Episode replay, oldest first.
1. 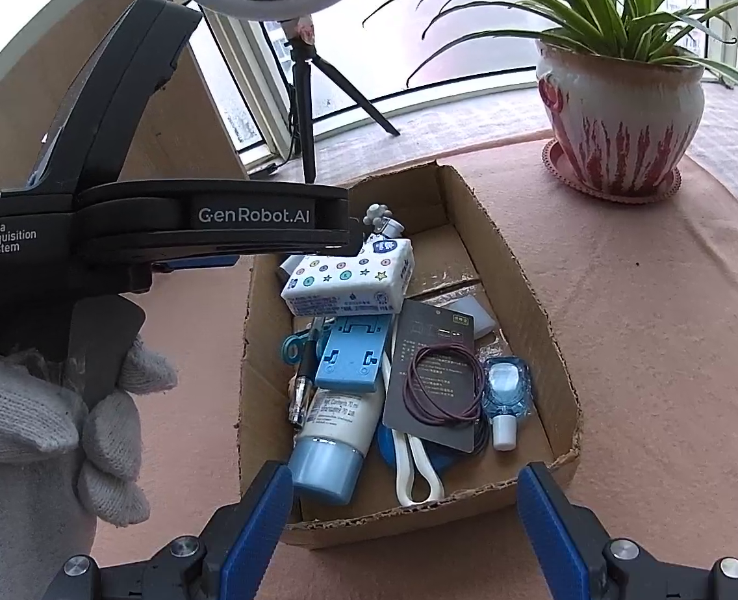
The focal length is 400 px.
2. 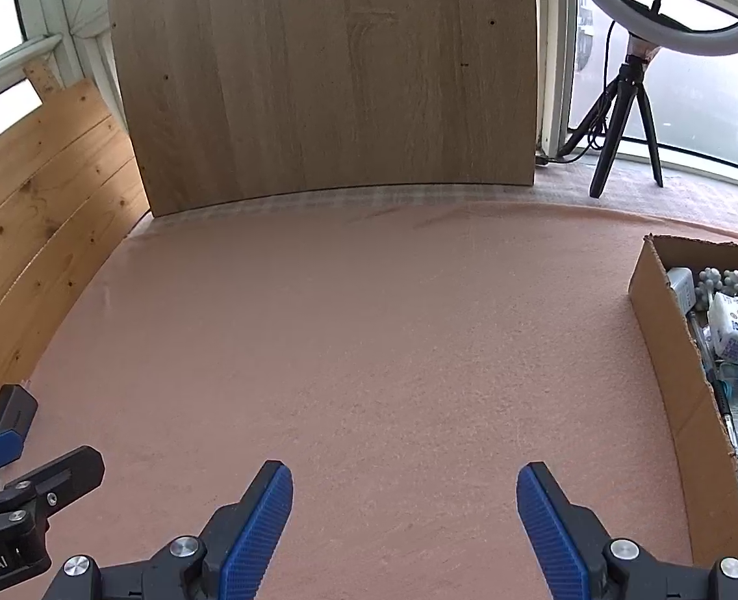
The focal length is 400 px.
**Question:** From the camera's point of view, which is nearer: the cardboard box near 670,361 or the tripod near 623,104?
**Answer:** the cardboard box

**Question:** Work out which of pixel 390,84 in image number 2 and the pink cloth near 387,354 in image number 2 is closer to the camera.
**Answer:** the pink cloth near 387,354 in image number 2

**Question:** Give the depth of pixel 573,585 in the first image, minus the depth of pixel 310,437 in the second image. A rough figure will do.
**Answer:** -202 millimetres

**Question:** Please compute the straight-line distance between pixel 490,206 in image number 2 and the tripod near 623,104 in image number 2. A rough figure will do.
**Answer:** approximately 227 millimetres

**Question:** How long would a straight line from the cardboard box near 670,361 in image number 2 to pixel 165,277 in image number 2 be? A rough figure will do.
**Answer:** approximately 505 millimetres

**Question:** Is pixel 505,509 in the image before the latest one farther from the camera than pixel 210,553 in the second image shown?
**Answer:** yes

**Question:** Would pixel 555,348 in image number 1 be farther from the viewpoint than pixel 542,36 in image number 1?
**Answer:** no

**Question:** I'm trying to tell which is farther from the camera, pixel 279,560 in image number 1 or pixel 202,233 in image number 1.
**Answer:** pixel 279,560 in image number 1

